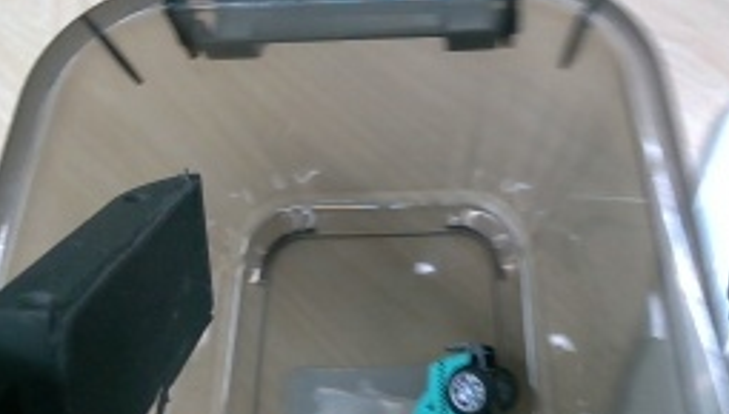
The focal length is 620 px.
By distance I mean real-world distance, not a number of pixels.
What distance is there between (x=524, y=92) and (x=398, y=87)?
0.042m

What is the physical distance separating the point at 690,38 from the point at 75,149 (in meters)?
0.277

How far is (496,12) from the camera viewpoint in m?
0.168

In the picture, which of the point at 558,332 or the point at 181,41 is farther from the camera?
the point at 558,332

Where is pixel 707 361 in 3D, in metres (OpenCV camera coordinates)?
(0.071, 0.032, 0.125)

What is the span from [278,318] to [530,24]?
164 mm

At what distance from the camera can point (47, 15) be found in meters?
0.340

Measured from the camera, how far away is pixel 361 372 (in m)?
0.259

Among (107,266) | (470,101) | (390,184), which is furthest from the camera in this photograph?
(390,184)

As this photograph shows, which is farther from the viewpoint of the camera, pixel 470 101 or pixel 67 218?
pixel 470 101

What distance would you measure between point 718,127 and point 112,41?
250 millimetres

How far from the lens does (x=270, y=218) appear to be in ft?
0.933

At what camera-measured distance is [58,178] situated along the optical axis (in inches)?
6.66

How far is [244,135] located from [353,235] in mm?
70

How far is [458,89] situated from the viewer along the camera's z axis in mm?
206

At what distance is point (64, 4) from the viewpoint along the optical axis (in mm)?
341

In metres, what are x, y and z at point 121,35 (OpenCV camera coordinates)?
(-0.067, -0.048, 0.175)

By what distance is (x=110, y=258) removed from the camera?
0.072 meters

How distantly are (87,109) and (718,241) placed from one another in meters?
0.240

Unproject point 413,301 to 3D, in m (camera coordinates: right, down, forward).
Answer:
(0.021, 0.039, 0.266)

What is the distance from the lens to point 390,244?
0.275 metres

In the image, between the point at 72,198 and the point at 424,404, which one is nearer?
the point at 72,198

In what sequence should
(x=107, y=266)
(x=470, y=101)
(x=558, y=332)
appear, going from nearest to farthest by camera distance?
(x=107, y=266)
(x=470, y=101)
(x=558, y=332)
